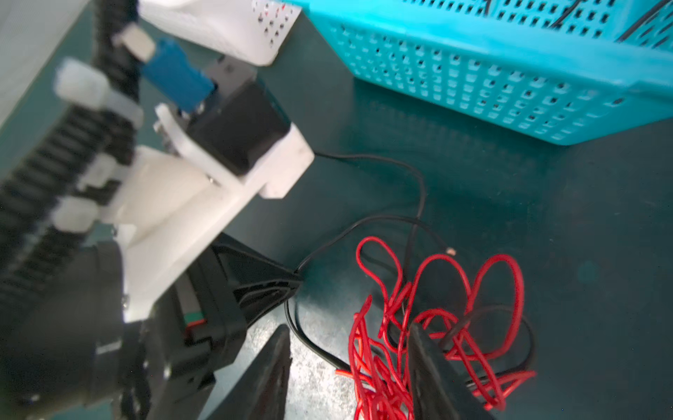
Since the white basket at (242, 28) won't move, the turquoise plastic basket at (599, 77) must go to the left in the image to meet it.
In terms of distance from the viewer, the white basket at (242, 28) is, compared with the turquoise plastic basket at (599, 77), farther.
